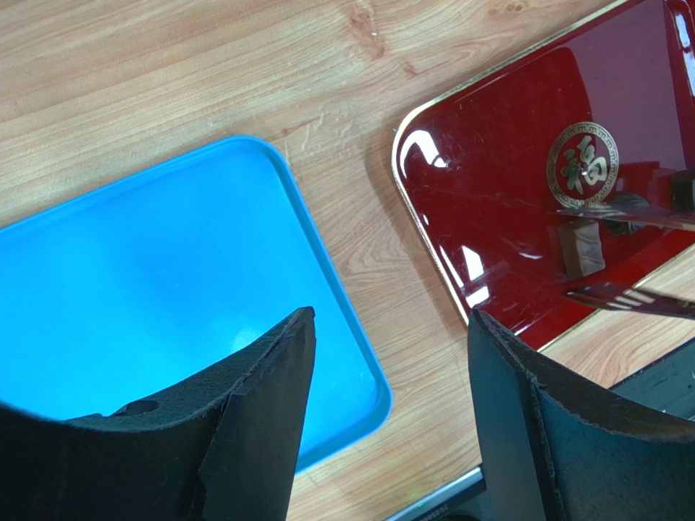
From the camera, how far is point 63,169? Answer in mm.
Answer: ~234 mm
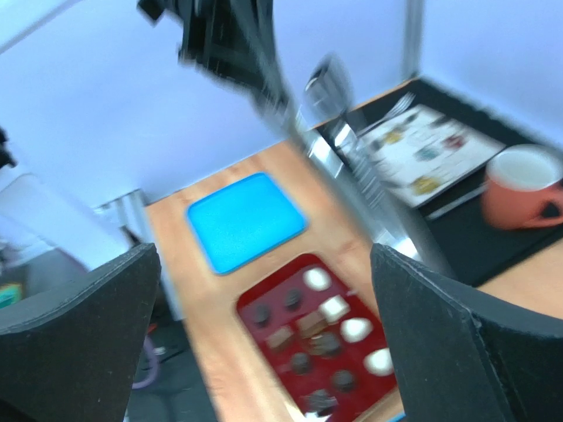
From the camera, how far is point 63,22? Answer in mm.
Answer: ~574 mm
